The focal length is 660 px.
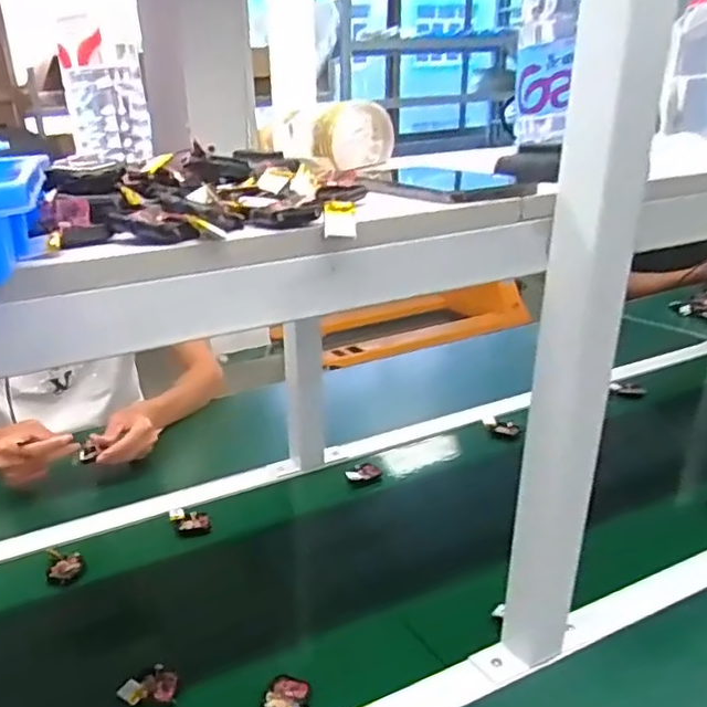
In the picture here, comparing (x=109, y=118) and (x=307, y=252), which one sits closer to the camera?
(x=307, y=252)

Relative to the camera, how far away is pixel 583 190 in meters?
0.483

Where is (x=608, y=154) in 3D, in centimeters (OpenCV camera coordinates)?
(15.8, -12.4, 46.7)

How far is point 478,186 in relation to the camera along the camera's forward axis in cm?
48.4

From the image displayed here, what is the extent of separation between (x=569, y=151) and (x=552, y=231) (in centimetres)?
5.3

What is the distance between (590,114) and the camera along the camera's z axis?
18.60 inches

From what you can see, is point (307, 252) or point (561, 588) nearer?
point (307, 252)

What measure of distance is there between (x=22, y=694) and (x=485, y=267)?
0.717 m

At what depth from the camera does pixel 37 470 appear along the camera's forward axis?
0.836 metres

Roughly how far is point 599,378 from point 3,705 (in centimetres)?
73.5

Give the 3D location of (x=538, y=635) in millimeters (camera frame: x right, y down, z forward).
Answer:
(165, 256, 602)

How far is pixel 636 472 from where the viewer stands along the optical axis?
51.08 inches

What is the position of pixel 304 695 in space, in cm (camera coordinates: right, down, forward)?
(-4.3, 30.3, 55.7)

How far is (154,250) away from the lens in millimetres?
364

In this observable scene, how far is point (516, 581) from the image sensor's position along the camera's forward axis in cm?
60.7

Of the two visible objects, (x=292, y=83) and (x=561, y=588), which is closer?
(x=561, y=588)

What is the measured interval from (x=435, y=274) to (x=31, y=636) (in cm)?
65.2

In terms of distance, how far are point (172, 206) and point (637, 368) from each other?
47.99 inches

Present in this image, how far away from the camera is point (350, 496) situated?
91.4 centimetres

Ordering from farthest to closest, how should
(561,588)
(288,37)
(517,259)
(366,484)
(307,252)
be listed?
(366,484), (288,37), (561,588), (517,259), (307,252)

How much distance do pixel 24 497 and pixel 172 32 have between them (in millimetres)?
2128

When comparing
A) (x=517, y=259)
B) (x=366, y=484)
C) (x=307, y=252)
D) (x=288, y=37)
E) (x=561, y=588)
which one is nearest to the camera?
(x=307, y=252)

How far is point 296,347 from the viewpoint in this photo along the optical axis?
0.879 metres
